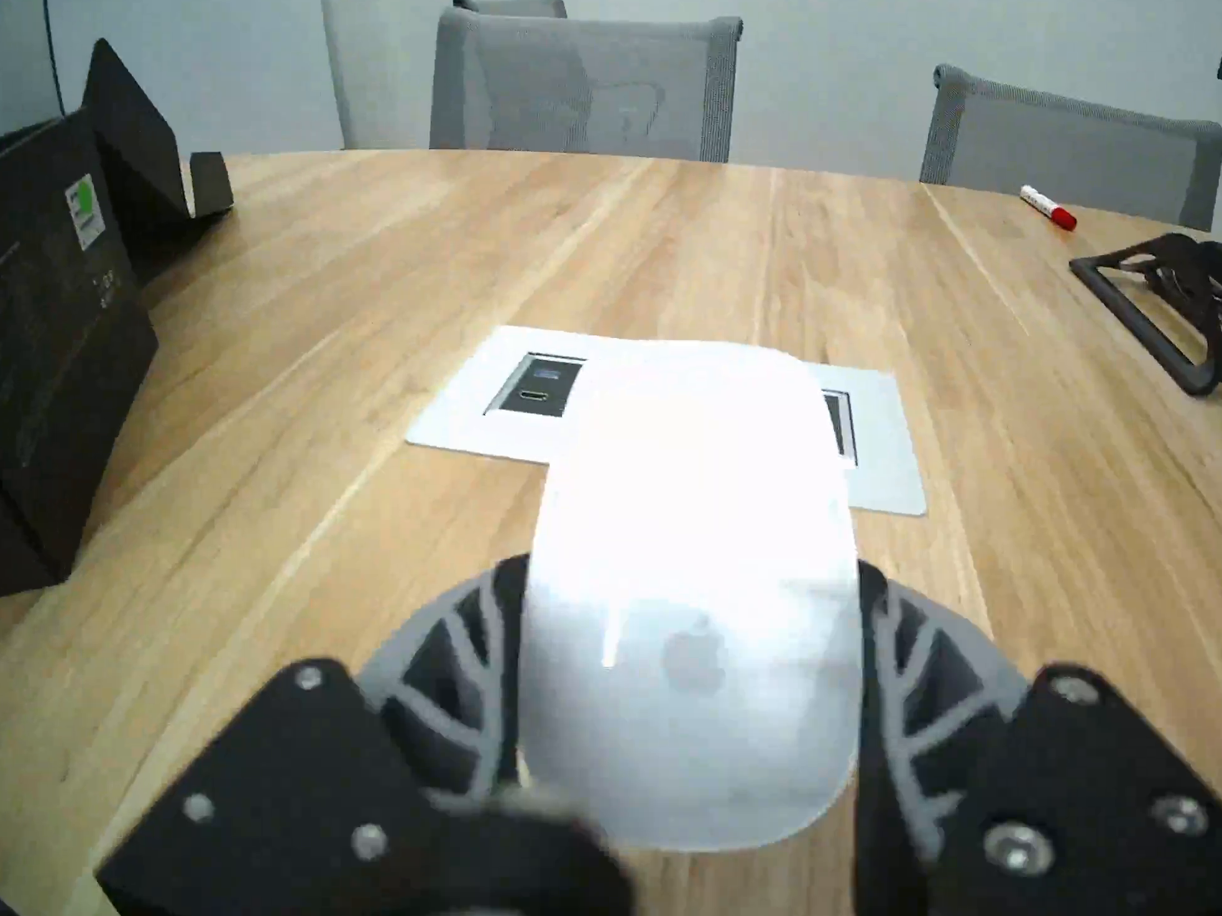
how wide is the white mouse at x=690, y=614, more than 9 cm? Reply YES or NO.
Answer: NO
Need the white mouse at x=690, y=614's length.
Answer: 9.9 cm
